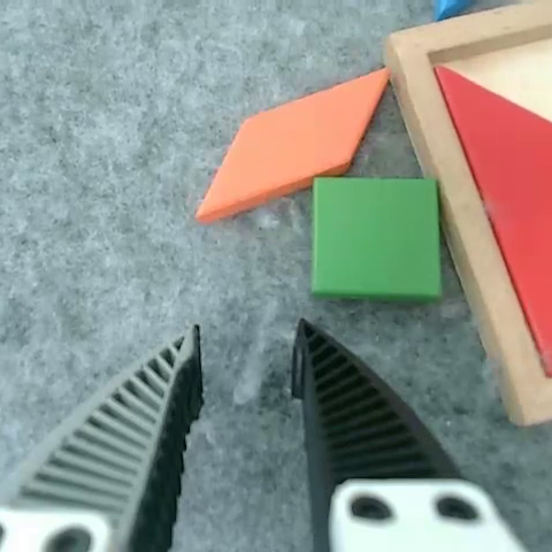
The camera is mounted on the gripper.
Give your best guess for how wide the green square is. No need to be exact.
About 3 centimeters.
